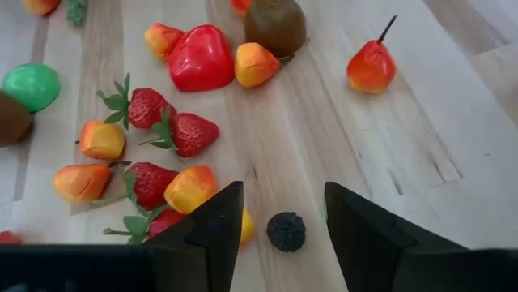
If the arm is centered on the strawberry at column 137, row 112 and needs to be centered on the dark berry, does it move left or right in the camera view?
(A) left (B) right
(B)
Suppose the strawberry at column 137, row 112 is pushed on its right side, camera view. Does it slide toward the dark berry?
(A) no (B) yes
(A)
